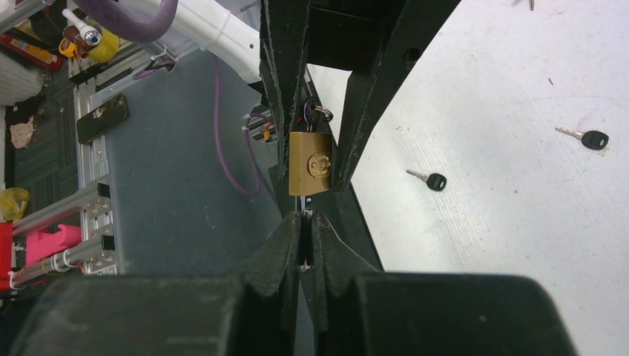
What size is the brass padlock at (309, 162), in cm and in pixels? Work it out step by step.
Actual size ≈ 3.1 cm
Edges: (309, 194), (310, 132)
Size in pixels = √((310 - 309)² + (194 - 132)²) = 62 px
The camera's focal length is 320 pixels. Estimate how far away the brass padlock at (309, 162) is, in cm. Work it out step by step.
Depth = focal length × actual size / size in pixels = 320 × 3.1 / 62 = 16.0 cm
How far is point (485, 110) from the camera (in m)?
0.51
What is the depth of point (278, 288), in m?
0.07
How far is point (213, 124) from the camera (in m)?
0.67
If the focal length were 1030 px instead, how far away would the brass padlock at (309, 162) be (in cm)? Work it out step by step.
Depth = focal length × actual size / size in pixels = 1030 × 3.1 / 62 = 51.5 cm
